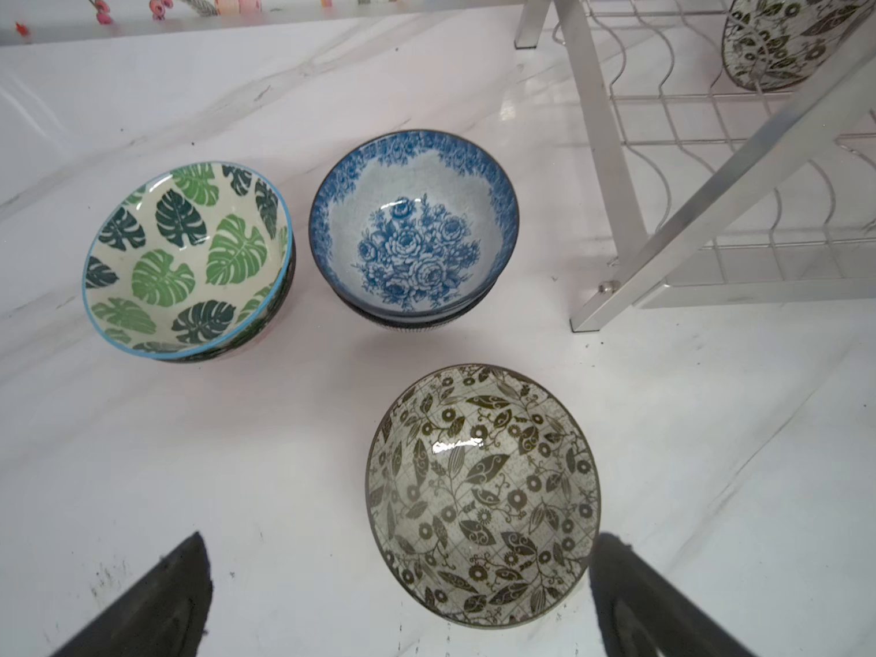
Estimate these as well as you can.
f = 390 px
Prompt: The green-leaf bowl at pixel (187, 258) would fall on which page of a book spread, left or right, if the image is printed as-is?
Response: left

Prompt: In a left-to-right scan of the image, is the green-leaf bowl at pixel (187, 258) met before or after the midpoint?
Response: before

